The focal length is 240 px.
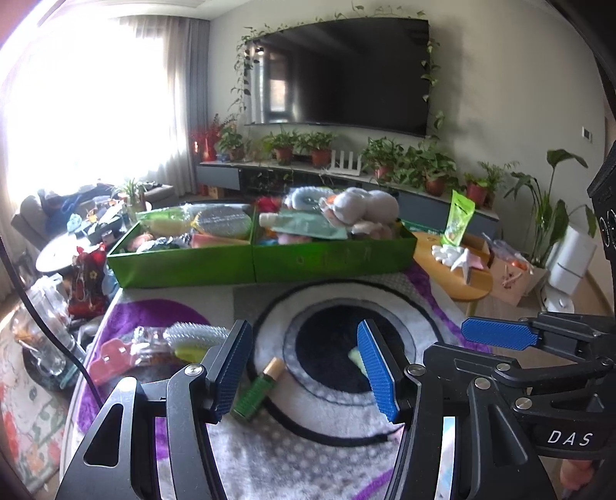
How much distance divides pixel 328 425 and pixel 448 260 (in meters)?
0.624

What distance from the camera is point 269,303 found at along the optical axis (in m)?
0.334

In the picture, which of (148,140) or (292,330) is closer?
(292,330)

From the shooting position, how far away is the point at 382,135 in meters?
1.429

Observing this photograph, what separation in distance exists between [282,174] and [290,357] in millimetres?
1728

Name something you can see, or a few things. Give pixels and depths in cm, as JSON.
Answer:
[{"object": "gold cap", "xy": [275, 368], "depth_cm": 23.1}, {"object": "red clip", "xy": [112, 360], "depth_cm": 20.4}, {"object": "yellow-green handle", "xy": [190, 354], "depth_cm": 20.1}]

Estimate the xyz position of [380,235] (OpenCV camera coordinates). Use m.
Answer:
(0.120, -0.044, 0.373)

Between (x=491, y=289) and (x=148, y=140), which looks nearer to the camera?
(x=491, y=289)

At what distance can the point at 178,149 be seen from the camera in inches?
85.08

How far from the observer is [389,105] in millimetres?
1269

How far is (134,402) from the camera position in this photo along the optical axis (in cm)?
5.1

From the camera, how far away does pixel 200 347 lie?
0.670ft

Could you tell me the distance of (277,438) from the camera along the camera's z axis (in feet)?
0.577

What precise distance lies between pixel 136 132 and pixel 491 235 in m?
3.185

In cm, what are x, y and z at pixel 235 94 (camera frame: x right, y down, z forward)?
(-70.0, -166.5, 183.4)

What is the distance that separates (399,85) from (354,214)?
1.451 m

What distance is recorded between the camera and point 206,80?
192.1 cm

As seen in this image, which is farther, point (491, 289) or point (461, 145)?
point (461, 145)
